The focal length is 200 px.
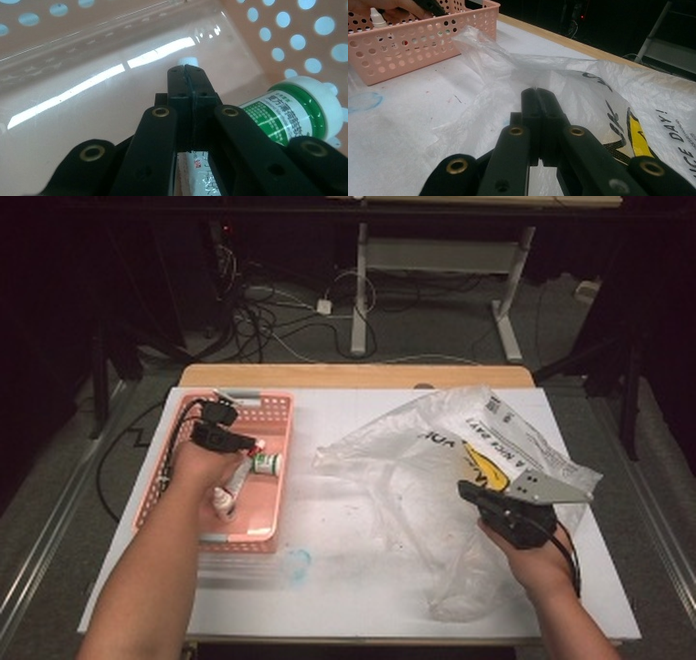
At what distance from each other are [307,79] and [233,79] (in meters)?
0.04

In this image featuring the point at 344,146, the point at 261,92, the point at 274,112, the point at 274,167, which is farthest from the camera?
the point at 261,92

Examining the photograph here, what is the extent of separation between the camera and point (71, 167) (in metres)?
0.06

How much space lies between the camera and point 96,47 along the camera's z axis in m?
0.12

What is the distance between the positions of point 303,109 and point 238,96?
0.153ft

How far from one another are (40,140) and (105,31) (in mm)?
74

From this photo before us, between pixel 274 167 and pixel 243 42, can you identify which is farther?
pixel 243 42

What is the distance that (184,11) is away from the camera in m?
0.14

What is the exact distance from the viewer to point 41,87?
0.372ft

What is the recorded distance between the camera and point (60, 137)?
111mm

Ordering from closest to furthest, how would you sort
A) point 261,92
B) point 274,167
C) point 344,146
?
point 274,167
point 344,146
point 261,92

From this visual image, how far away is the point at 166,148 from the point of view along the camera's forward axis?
59mm

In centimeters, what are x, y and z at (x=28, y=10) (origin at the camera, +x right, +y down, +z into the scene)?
(-7.0, -4.2, 9.5)

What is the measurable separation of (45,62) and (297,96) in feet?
0.46

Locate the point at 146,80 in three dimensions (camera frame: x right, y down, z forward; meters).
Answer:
(-0.017, -0.011, 0.125)

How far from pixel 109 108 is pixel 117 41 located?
0.141ft

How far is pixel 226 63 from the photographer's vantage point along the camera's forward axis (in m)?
0.14

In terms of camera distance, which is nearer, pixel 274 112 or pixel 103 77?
pixel 274 112

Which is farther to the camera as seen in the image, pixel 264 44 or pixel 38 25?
pixel 264 44

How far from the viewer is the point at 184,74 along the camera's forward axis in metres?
0.10

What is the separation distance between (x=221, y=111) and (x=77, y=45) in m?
0.10

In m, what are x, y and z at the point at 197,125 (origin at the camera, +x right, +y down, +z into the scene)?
(0.010, 0.011, 0.083)

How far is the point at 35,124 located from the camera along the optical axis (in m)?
0.11
